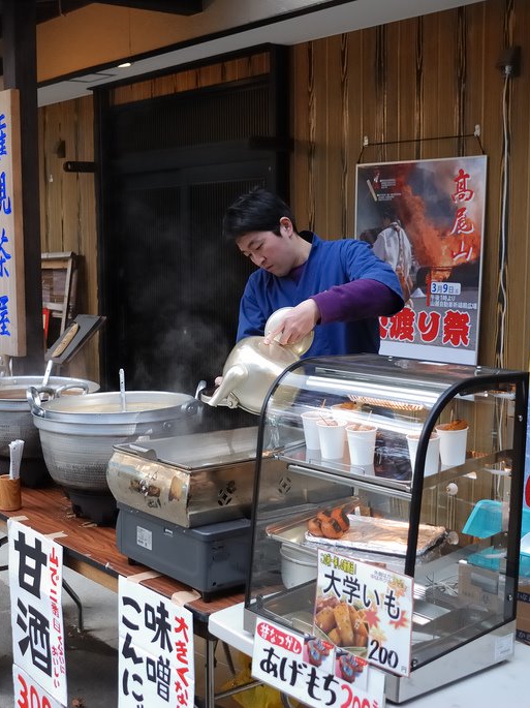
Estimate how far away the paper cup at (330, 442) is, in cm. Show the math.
Edge pixels: (331, 419), (331, 461)
True size ≈ 11.3 cm
Size in the image = 461 - 419 = 42 px
Focal length ≈ 860 px
Distance from the camera = focal length * true size / size in the image = 860 * 11.3 / 42 = 231.4 cm
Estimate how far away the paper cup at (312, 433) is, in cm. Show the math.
Edge pixels: (311, 410), (310, 451)
True size ≈ 11.3 cm
Size in the image = sqrt((311 - 310)^2 + (451 - 410)^2) = 41 px
Distance from the camera = focal length * true size / size in the image = 860 * 11.3 / 41 = 237.0 cm
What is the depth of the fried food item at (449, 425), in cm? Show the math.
Edge pixels: (435, 427), (468, 423)
True size ≈ 8.4 cm
Size in the image = sqrt((468 - 435)^2 + (427 - 423)^2) = 33 px
Distance from the camera = focal length * true size / size in the image = 860 * 8.4 / 33 = 218.9 cm
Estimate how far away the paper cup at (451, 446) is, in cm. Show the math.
Edge pixels: (452, 429), (452, 467)
True size ≈ 9.7 cm
Size in the image = 467 - 429 = 38 px
Distance from the camera = focal length * true size / size in the image = 860 * 9.7 / 38 = 219.5 cm
